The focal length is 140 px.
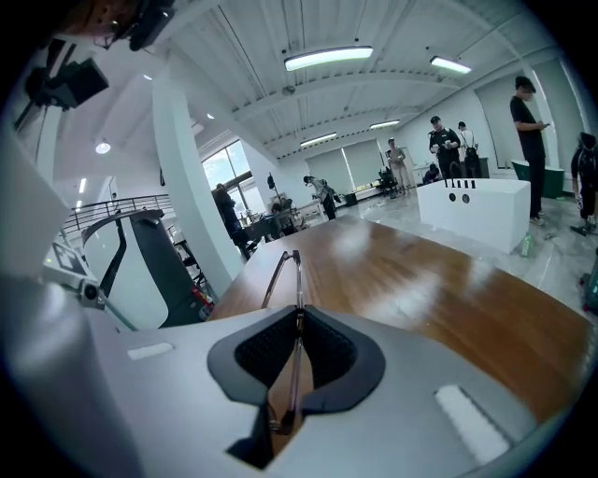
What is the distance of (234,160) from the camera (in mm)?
5663

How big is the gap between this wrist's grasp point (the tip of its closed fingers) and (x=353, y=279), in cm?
21.1

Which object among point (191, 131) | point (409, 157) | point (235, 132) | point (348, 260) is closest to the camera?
point (348, 260)

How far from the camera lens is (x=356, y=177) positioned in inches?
191.77

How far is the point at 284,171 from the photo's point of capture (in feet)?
16.900

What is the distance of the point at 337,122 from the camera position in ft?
11.185

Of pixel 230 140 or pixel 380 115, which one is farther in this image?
pixel 230 140

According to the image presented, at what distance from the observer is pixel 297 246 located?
0.626m

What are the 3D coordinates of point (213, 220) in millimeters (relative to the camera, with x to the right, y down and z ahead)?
(-638, -117, 935)

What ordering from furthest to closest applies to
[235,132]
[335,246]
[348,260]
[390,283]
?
[235,132] > [335,246] > [348,260] > [390,283]

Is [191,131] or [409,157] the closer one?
[191,131]

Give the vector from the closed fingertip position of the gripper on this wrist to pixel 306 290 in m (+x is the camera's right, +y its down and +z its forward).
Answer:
(0.021, 0.068, 0.195)

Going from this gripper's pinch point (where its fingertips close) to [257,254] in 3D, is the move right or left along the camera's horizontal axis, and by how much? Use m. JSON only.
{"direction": "left", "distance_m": 0.221}

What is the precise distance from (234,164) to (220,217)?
6.172 meters

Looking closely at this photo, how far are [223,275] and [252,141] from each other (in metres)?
3.355

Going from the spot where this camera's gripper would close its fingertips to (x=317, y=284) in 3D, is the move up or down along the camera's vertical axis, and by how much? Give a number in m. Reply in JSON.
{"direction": "down", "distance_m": 0.055}

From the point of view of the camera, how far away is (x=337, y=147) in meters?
4.602

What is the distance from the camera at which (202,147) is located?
4973mm

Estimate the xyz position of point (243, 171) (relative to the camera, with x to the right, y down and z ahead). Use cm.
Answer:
(-258.0, -295.5, 577.6)

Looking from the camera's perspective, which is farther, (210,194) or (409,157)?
(409,157)

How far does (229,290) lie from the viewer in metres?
0.417

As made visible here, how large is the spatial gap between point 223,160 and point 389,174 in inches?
279.36

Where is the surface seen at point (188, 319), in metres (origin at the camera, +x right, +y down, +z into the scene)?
(-0.854, 0.633, 0.811)

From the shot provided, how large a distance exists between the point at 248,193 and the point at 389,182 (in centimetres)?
584.8

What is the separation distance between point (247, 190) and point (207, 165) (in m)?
2.536

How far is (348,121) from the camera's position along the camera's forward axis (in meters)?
3.352

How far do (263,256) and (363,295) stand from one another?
51.1 centimetres
